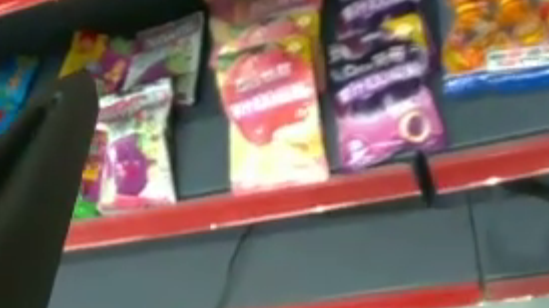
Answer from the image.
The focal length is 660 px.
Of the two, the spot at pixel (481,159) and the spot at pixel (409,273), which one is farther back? spot at pixel (409,273)
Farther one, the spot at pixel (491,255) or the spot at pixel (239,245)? spot at pixel (239,245)
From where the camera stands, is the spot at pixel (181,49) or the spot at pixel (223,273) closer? spot at pixel (181,49)
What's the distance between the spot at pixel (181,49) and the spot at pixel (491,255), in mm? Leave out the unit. 543
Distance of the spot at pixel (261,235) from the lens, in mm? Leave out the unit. 1106
